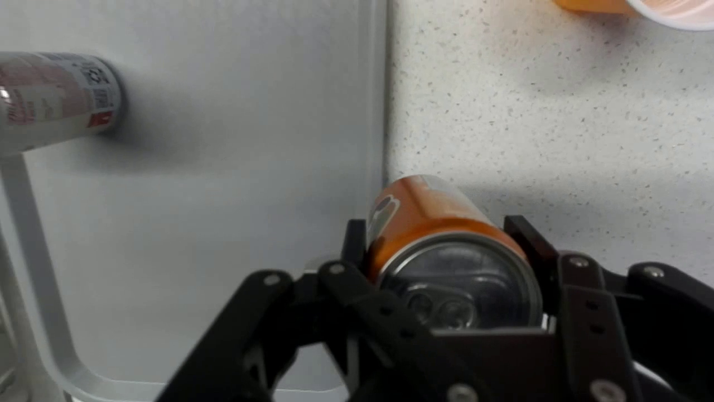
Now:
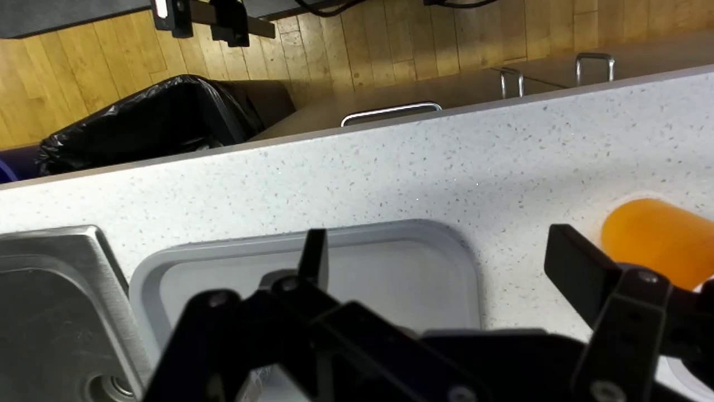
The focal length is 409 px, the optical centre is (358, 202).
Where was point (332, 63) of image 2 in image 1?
out of view
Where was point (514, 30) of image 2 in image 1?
out of view
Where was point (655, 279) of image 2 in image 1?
on the gripper
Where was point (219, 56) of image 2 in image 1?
out of view
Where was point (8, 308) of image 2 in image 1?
out of view
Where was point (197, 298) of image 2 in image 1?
on the gripper
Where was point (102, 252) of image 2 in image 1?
out of view
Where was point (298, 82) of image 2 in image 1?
out of view
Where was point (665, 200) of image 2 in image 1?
out of view
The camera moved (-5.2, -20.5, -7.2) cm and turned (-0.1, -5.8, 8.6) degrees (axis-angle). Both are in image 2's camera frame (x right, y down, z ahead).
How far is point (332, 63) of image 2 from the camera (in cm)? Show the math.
Same point in image 1: out of view, so can't triangulate
Depth by eye: about 115.0 cm
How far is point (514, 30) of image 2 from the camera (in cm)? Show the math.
Same point in image 1: out of view, so can't triangulate
Depth by eye: about 107.3 cm
